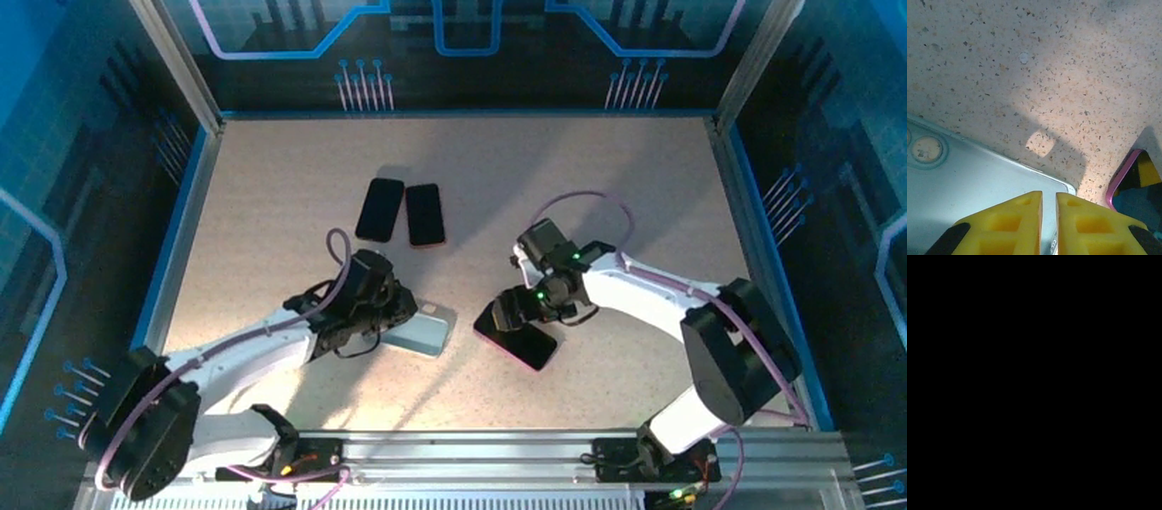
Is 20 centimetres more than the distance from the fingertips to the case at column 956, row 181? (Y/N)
Y.
